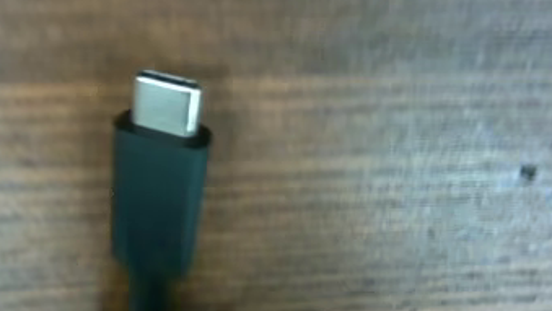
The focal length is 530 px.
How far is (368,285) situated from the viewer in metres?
0.096

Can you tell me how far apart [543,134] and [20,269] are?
0.269ft

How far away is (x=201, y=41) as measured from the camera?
66 mm

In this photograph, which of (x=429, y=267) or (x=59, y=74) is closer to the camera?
(x=59, y=74)

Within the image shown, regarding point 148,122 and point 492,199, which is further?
point 492,199

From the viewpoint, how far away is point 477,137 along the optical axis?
0.084m

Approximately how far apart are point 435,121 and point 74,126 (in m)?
0.051

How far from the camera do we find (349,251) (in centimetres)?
9.1

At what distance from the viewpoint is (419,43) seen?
7.4cm

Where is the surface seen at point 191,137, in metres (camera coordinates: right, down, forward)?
(-0.011, -0.002, 0.066)

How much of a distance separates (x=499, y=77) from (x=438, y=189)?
0.062 feet

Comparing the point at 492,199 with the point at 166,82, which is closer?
the point at 166,82

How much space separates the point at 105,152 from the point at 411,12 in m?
0.044

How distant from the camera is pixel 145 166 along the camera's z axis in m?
0.066

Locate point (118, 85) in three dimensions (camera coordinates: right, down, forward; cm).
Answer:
(-2.0, -0.9, 6.6)

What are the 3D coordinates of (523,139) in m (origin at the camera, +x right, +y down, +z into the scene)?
(0.036, -0.002, 0.086)

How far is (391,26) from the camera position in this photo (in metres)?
0.071

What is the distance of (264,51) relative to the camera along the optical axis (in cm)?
6.9

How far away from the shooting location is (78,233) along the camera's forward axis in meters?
0.076

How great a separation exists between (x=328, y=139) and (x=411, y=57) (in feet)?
0.050

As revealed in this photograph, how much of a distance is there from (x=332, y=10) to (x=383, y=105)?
0.016 meters
